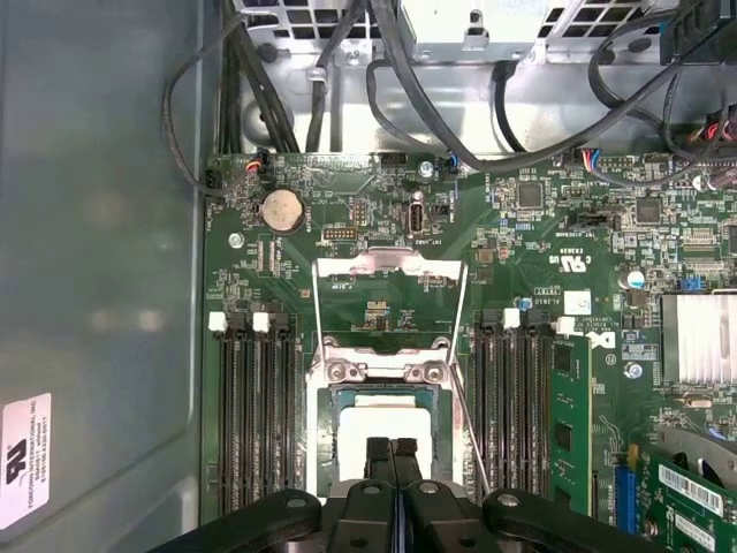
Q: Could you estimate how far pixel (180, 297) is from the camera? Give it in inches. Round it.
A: 8 inches, roughly.
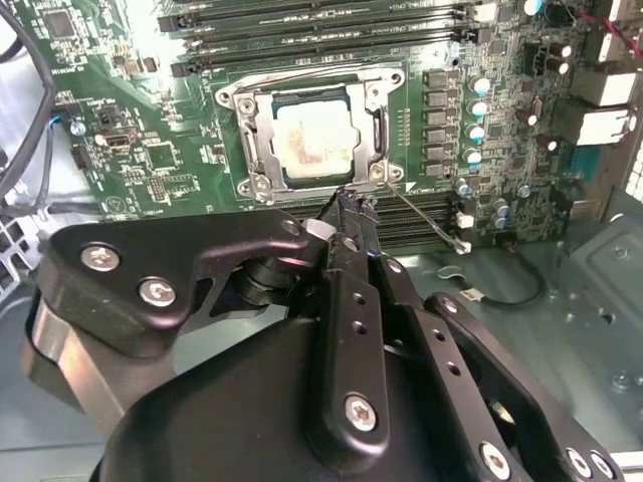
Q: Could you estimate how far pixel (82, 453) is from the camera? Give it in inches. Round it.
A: 7 inches, roughly.
